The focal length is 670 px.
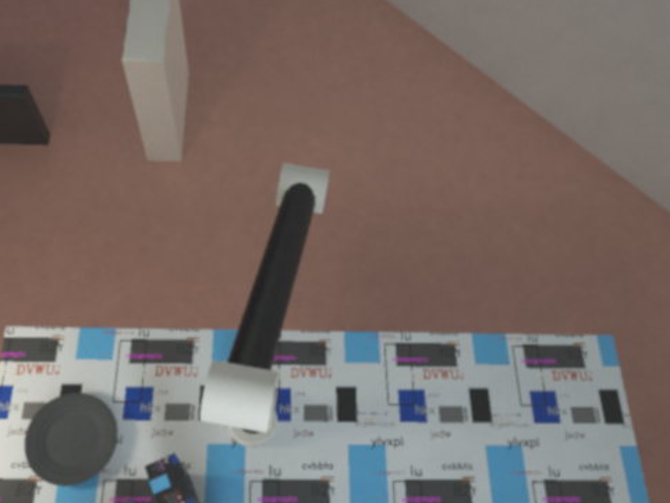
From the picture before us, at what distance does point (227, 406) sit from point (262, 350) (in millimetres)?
99

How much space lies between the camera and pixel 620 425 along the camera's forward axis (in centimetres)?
155.1

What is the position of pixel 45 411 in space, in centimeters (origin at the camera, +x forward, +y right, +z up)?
(140.1, -62.3, -34.5)

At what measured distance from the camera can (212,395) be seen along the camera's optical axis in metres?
0.837

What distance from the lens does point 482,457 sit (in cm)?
148.4

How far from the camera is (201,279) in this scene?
2566mm

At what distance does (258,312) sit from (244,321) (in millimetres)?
23

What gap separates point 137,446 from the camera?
1408mm

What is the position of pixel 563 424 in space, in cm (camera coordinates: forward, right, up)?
(153.7, 51.4, -39.0)

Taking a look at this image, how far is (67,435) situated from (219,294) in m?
1.179

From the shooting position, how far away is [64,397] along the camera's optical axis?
1.416m

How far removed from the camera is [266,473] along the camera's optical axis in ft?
4.646

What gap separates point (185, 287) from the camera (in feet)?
8.346

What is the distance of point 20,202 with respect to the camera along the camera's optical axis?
8.591 feet

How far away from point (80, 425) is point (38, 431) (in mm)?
85

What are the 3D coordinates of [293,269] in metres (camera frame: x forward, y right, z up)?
(1.050, -0.067, -0.029)

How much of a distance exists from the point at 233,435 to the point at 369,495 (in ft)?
1.038
